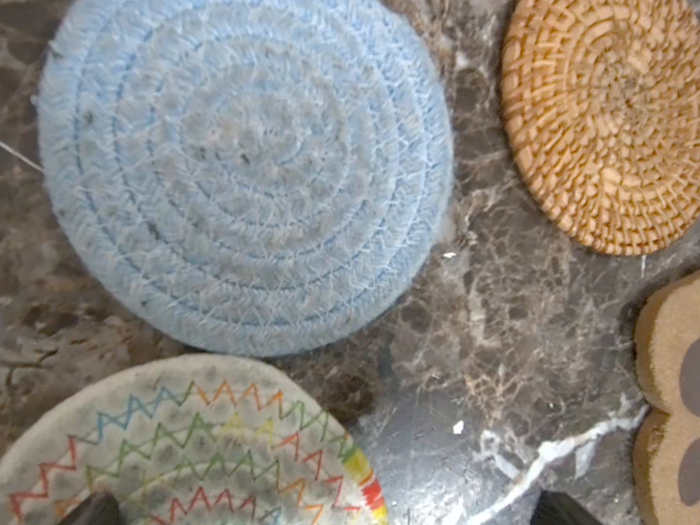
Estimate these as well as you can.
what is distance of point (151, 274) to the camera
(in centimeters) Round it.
10
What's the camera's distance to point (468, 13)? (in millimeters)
144
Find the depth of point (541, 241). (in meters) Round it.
0.15
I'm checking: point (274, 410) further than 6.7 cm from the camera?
yep
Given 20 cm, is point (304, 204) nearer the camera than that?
yep
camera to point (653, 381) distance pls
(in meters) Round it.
0.16
